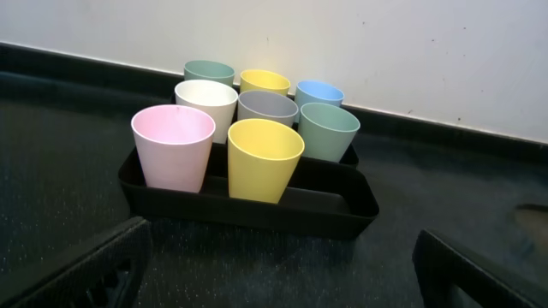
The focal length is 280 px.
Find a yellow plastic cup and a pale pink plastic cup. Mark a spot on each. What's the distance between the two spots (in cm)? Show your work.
Yellow plastic cup: at (264, 158), depth ≈ 24.7 cm
Pale pink plastic cup: at (173, 145), depth ≈ 23.8 cm
Difference in the image plane ≈ 7.9 cm
Depth difference = 24.7 − 23.8 = 0.9 cm
Distance = √(difference in the image plane² + depth difference²) = √(7.9² + 0.9²) = 8.0 cm
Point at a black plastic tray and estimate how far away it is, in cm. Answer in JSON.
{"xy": [258, 215], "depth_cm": 27.4}
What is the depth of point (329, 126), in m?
0.389
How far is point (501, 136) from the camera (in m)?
0.570
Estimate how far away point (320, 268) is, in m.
0.268
